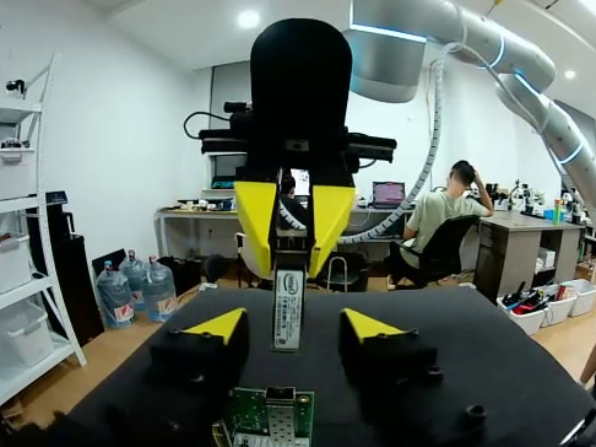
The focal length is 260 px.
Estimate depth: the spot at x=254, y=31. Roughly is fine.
80 in
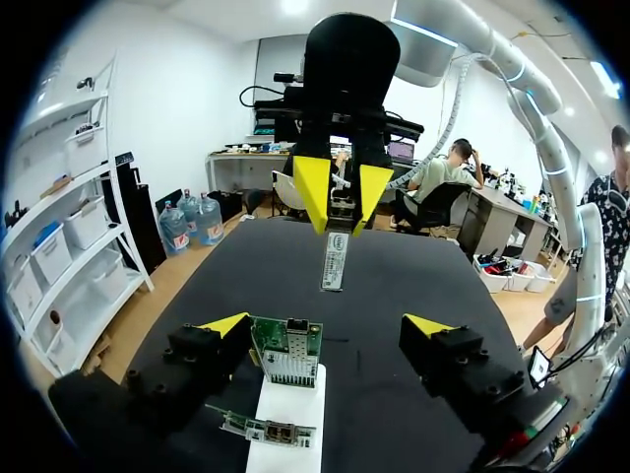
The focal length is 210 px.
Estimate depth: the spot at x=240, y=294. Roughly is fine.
14 in
